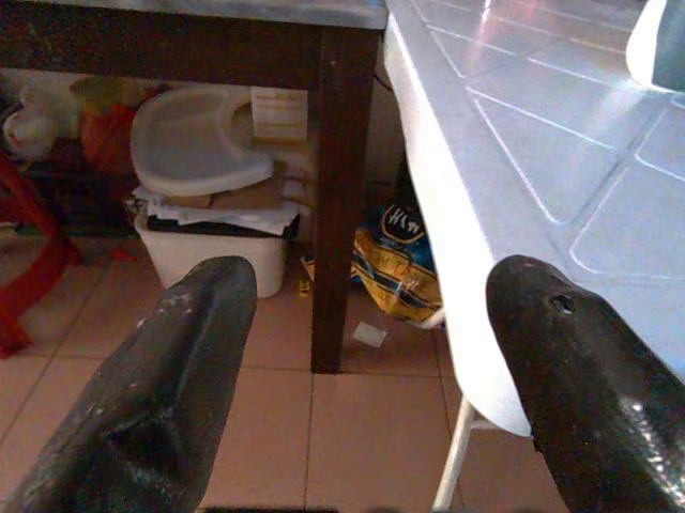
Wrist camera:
Operator: Distance from camera: which is greater, point (x=329, y=80) or the yellow bag at (x=401, y=268)? Tell me briefly.
Robot: That's the yellow bag at (x=401, y=268).
Operator: Distance from camera: which is greater, point (x=260, y=404) or point (x=358, y=331)? Tell me briefly.
Robot: That's point (x=358, y=331).
Operator: Distance from camera: which is greater, point (x=473, y=254) or point (x=425, y=95)? Tell me briefly.
Robot: That's point (x=425, y=95).
Operator: Distance from camera: which is greater, point (x=491, y=37) or point (x=332, y=314)? Tell me briefly.
Robot: That's point (x=332, y=314).
Operator: dist point (x=425, y=95) to the yellow bag at (x=401, y=268) in centimetres? Tell me briefly.
Robot: That's roughly 63 cm.
Operator: Work out how far point (x=491, y=37) is from point (x=260, y=404). Report lengths in centimetres. Tell me briefly.
Robot: Around 71 cm.
Operator: What's the 3D distance point (x=358, y=331) to point (x=473, y=254) in centimetres? Tell me briefly.
Robot: It comes to 81 cm.
